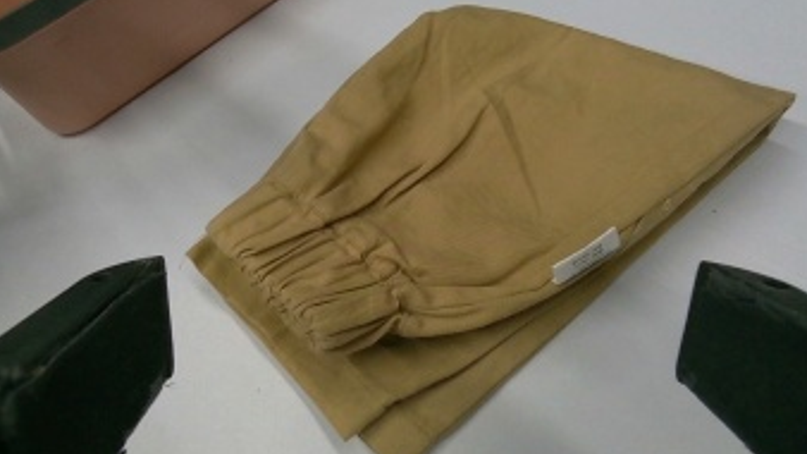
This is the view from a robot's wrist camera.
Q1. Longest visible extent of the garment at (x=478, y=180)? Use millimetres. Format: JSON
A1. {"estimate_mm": 217}

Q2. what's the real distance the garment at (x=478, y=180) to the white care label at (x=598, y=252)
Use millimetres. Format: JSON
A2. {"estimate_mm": 69}

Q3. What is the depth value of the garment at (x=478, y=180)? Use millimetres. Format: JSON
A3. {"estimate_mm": 232}

